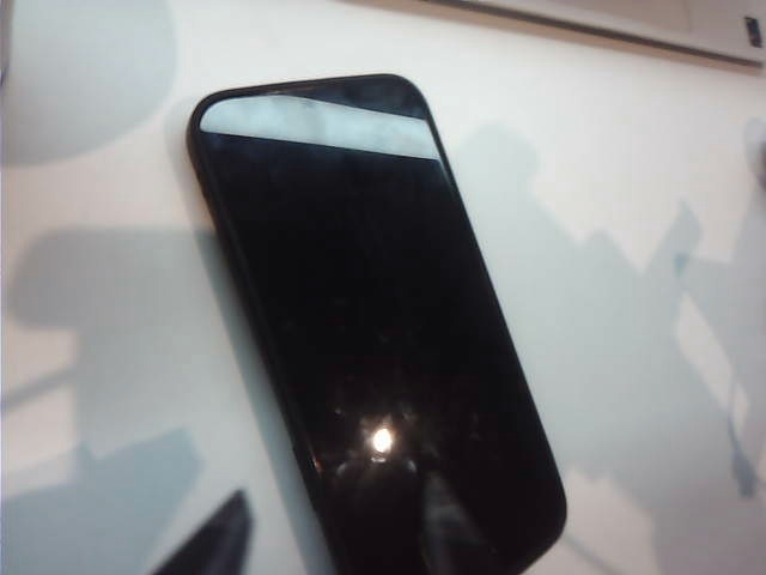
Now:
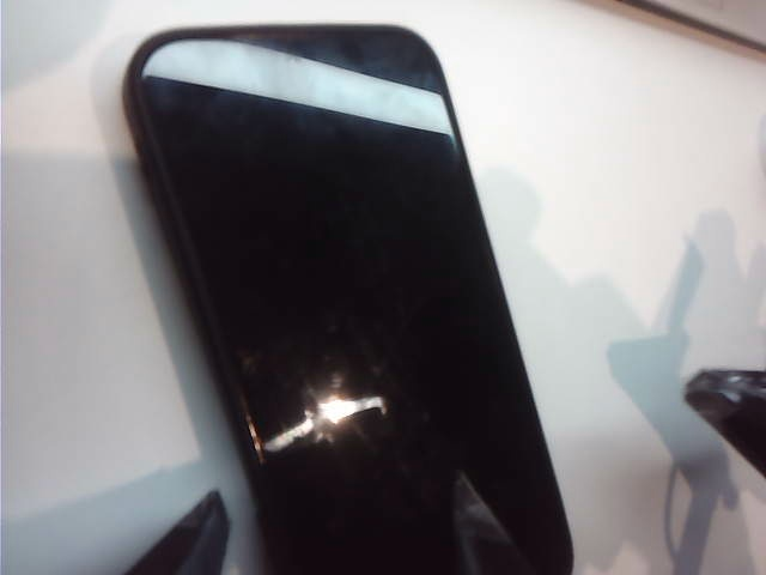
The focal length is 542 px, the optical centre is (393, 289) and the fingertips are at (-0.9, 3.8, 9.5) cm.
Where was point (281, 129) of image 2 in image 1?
[304, 166]
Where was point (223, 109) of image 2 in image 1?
[259, 150]
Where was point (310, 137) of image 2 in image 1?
[325, 169]
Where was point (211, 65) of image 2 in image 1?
[248, 117]
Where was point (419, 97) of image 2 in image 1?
[409, 129]
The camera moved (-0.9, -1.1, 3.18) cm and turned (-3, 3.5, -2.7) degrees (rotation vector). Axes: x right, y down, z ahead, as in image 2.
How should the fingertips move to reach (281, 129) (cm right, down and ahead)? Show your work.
Same point in image 1: (304, 166)
Lens distortion: small
Without the rotation = (304, 166) rotated by (3, -3.5, 2.7) degrees = (275, 129)
Parallax in x = 275 - 281 = -6 px, too small to triangulate
Depth ≈ 11.4 cm
Right of the camera = (x - centre x) * depth / focal length = (281 - 393) * 11.4 / 542 = -2.4 cm
Down from the camera = (y - centre y) * depth / focal length = (129 - 289) * 11.4 / 542 = -3.4 cm
Offset = (right, down, depth) - fingertips = (-2.4, -3.4, 11.4) - (-0.9, 3.8, 9.5) = (-1.5, -7.2, 1.9) cm
Between the fingers? no
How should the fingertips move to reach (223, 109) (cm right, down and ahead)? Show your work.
Same point in image 1: (259, 150)
Lens distortion: small
Without the rotation = (259, 150) rotated by (3, -3.5, 2.7) degrees = (229, 109)
Parallax in x = 229 - 223 = 6 px, too small to triangulate
Depth ≈ 10.7 cm
Right of the camera = (x - centre x) * depth / focal length = (223 - 393) * 10.7 / 542 = -3.4 cm
Down from the camera = (y - centre y) * depth / focal length = (109 - 289) * 10.7 / 542 = -3.6 cm
Offset = (right, down, depth) - fingertips = (-3.4, -3.6, 10.7) - (-0.9, 3.8, 9.5) = (-2.5, -7.4, 1.2) cm
Between the fingers? no
